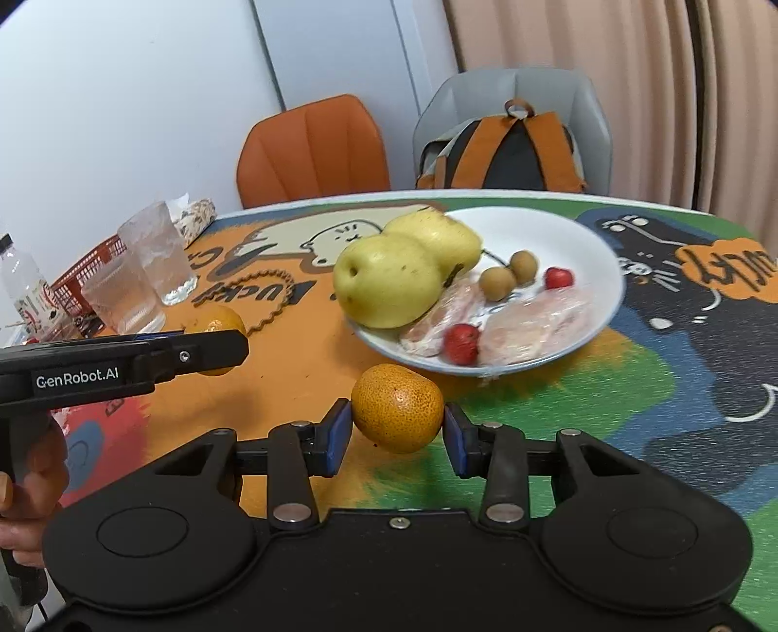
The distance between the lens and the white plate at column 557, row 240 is 0.287 metres.
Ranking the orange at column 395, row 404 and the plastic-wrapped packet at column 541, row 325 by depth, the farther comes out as the plastic-wrapped packet.
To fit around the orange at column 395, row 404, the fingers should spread 0.037 metres.
